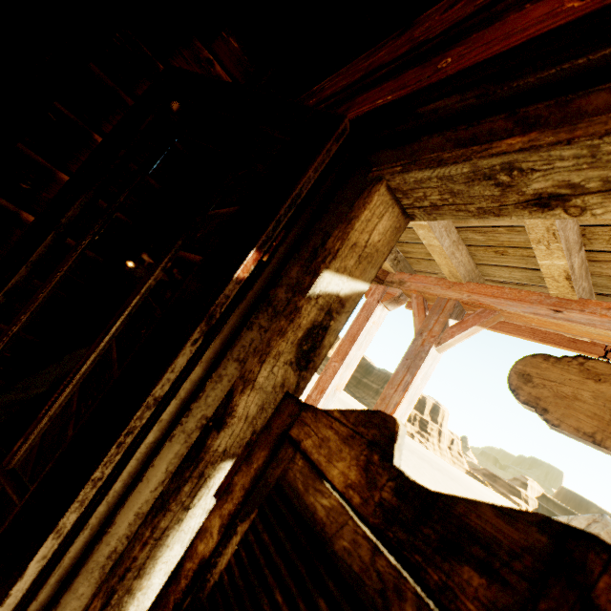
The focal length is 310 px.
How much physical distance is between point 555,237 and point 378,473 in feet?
5.31

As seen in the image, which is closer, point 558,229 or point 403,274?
point 558,229

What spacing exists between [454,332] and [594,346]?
89cm

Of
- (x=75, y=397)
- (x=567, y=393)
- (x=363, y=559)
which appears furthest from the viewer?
(x=567, y=393)

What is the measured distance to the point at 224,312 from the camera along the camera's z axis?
0.68 metres

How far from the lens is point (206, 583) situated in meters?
0.54

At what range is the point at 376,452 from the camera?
47 centimetres

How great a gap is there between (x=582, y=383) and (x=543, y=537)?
2064mm

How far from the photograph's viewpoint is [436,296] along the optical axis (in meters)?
2.45

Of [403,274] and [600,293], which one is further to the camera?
[403,274]

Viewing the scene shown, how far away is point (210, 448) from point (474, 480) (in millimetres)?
99533

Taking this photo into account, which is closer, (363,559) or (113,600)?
(363,559)

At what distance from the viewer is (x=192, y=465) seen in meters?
0.63

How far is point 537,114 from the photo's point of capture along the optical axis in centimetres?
47

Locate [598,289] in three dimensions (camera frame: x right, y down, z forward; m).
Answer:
(1.79, -0.10, 1.87)

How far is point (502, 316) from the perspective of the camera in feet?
6.97

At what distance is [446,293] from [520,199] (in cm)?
197

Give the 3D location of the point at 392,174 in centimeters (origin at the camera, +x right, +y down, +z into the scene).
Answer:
(20, -31, 71)

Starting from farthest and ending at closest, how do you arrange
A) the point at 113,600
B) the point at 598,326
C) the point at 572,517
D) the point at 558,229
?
the point at 572,517
the point at 598,326
the point at 558,229
the point at 113,600

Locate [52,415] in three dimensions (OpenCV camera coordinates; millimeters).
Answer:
(-541, 235, 652)

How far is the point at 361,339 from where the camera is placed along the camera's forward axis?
2791mm

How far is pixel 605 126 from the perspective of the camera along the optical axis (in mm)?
412

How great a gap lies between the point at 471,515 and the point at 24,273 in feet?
3.53
